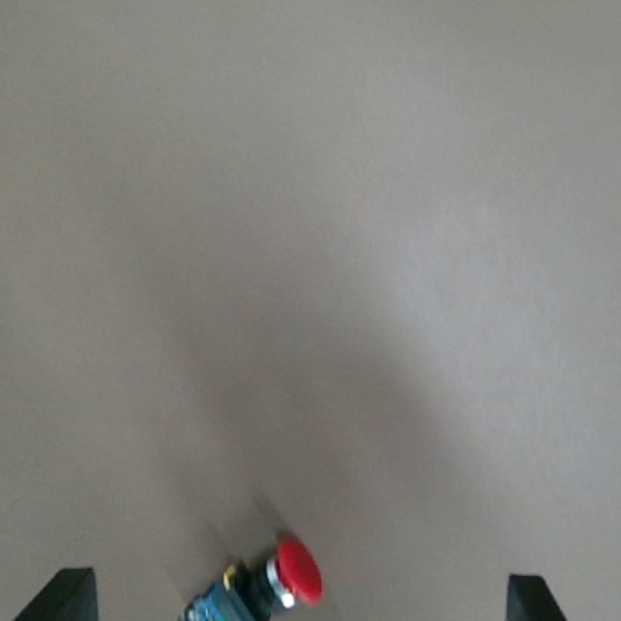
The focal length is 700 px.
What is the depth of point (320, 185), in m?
0.409
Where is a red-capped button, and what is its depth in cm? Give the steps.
Location: (300, 576)
Endpoints: (282, 539), (314, 604)
Size in pixels = sqrt((314 - 282)^2 + (604 - 539)^2) = 72 px
Actual size ≈ 4.0 cm
Distance = focal length * actual size / size in pixels = 700 * 4.0 / 72 = 38.9 cm
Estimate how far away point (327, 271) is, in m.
0.411
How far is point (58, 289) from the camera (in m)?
0.423
